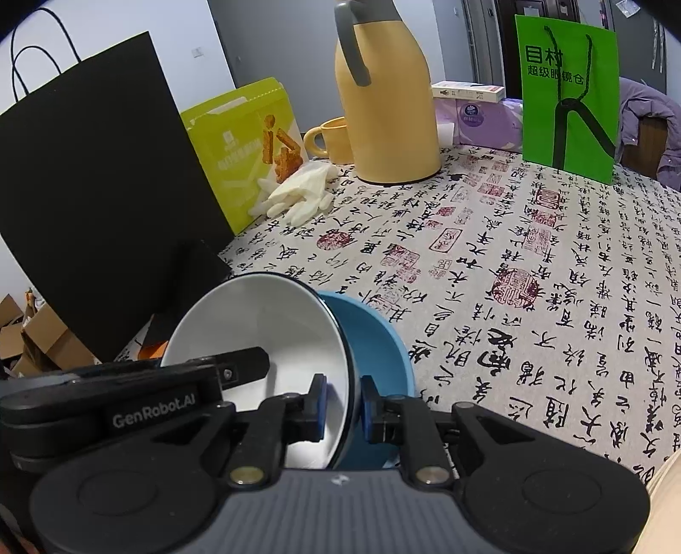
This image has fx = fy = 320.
Check which of the spot at column 391, row 434 and the spot at column 471, row 321 is farther from the camera. The spot at column 471, row 321
Check which of the spot at column 532, row 98 and the spot at column 385, row 48 is farther from the camera. The spot at column 532, row 98
Check which of the spot at column 509, row 160 and the spot at column 224, row 62 is farther from the camera. The spot at column 224, row 62
